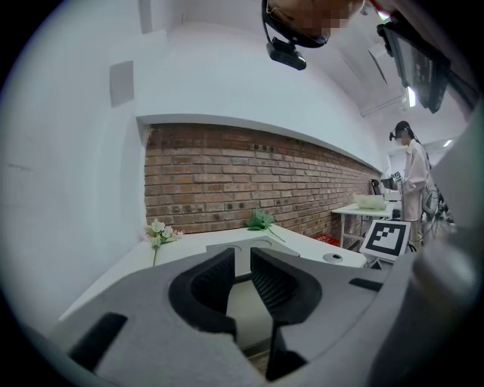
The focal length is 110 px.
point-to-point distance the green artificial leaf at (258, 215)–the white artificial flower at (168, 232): 0.511 m
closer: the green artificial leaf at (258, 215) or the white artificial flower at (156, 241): the white artificial flower
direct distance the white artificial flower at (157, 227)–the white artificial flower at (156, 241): 0.080 m
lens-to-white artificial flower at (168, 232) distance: 0.479 m
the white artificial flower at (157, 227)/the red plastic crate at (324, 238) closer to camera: the white artificial flower
